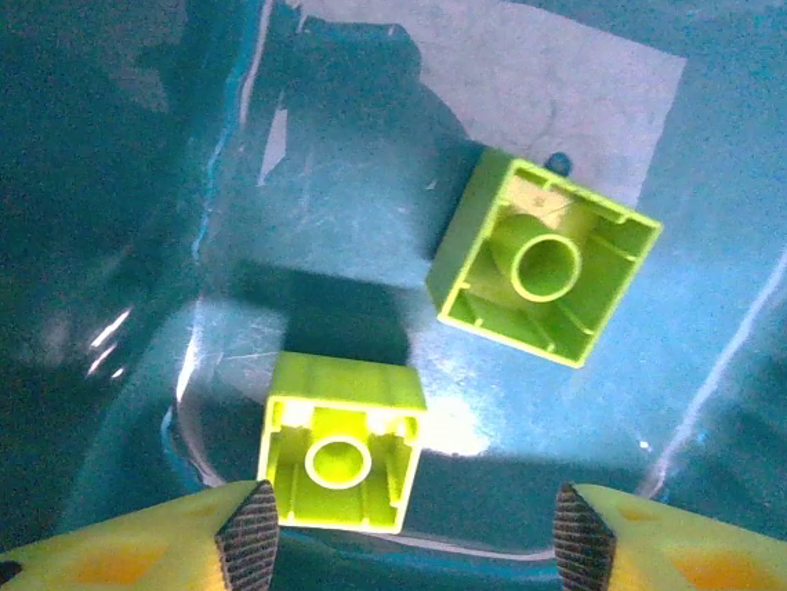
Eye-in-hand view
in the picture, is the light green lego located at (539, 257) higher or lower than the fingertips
higher

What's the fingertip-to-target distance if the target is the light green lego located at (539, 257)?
53 mm

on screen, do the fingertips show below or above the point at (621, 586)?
above

